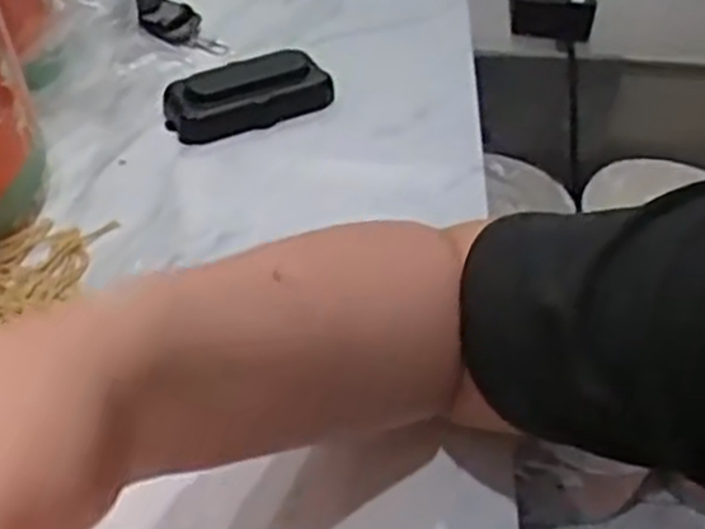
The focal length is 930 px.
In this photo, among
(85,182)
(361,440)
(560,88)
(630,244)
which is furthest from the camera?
(560,88)

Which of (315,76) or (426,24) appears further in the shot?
(426,24)

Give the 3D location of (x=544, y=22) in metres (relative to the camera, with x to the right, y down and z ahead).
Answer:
(0.170, -0.214, 0.816)

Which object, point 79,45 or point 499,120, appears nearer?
point 79,45

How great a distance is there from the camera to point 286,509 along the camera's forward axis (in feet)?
1.344

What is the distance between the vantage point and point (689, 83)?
2.691 feet

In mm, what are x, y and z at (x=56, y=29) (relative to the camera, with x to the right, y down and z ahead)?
(-179, -142, 559)

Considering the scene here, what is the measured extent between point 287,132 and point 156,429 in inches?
14.50

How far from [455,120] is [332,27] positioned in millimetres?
133

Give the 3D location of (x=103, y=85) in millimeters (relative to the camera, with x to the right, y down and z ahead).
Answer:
(-159, -114, 593)

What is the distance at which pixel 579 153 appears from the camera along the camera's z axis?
0.856 meters

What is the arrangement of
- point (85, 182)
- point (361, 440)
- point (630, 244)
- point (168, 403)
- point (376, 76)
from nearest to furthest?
point (168, 403) < point (630, 244) < point (361, 440) < point (85, 182) < point (376, 76)

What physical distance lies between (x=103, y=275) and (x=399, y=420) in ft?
0.673

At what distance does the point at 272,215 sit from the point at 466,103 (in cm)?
18.6

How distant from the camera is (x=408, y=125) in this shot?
2.067 ft

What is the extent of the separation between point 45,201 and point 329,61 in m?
0.233

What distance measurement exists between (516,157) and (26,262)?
494mm

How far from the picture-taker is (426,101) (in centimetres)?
65.5

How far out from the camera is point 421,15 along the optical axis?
70.6cm

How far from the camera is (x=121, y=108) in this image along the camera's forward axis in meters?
0.599

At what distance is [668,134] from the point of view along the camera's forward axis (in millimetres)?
850

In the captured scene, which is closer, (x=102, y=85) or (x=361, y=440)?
(x=361, y=440)

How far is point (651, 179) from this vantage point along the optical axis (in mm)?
872
